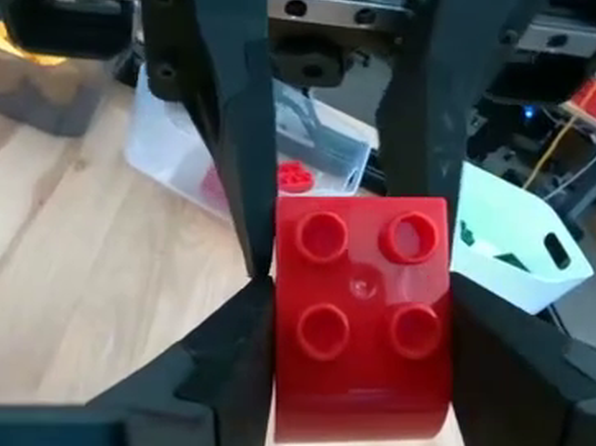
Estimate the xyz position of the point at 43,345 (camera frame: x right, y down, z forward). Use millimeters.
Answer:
(-133, 64, 279)

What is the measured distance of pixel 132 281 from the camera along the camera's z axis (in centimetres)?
34.0

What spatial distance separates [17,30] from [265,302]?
0.115 metres

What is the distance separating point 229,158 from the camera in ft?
0.370

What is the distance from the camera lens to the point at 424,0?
0.445 ft

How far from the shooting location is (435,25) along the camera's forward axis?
12.5cm

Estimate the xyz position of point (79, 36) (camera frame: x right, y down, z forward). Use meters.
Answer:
(-0.064, -0.054, 0.153)

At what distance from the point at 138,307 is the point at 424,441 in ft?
0.677

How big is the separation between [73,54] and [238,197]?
3.26 inches

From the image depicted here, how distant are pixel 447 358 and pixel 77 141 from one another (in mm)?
387

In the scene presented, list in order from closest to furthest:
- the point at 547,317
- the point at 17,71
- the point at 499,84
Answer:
the point at 499,84 → the point at 17,71 → the point at 547,317

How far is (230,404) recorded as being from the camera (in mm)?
66

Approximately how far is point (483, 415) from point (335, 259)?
0.033 metres

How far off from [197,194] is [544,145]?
2.954 metres

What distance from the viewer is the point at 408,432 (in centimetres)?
9.4

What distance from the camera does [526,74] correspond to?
0.171 meters

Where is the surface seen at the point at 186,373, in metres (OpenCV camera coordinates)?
(-0.014, 0.019, 0.067)

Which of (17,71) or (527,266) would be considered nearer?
(17,71)

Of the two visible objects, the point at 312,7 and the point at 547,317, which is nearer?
the point at 312,7

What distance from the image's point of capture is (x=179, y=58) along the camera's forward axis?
14.5 centimetres

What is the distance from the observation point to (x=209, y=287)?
1.205ft

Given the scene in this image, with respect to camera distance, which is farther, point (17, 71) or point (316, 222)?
point (17, 71)

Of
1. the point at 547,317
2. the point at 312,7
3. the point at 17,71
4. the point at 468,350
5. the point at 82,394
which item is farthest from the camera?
the point at 547,317
